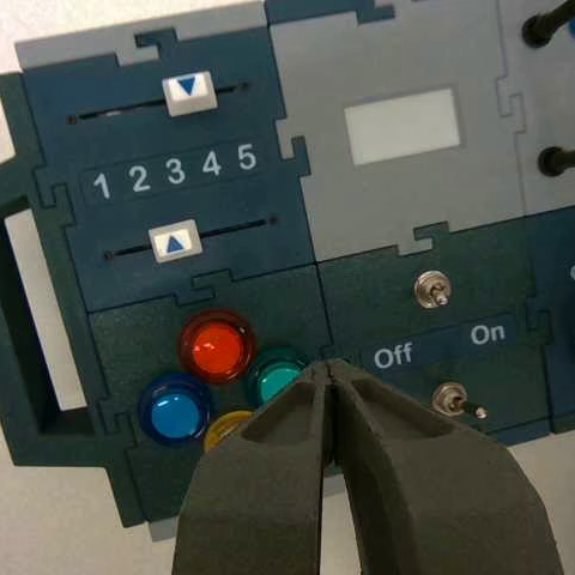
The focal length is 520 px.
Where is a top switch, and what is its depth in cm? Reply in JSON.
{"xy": [188, 89], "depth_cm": 19.7}
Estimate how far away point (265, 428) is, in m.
0.094
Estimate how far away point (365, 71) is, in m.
0.220
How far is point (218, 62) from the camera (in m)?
0.211
